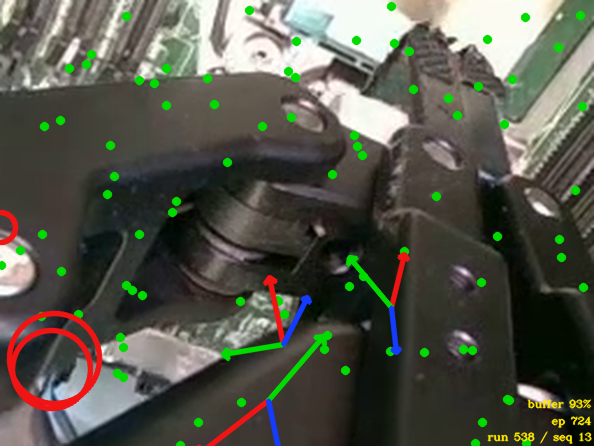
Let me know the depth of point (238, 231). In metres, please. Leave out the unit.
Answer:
0.108
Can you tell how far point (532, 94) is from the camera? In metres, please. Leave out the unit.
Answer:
0.188
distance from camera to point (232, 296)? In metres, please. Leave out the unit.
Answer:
0.112
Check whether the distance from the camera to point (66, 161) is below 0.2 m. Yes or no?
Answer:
yes
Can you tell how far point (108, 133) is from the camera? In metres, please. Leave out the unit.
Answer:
0.092
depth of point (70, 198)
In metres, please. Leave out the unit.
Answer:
0.082
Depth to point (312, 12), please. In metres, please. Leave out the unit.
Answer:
0.177
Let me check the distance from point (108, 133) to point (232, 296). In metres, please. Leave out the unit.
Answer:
0.029
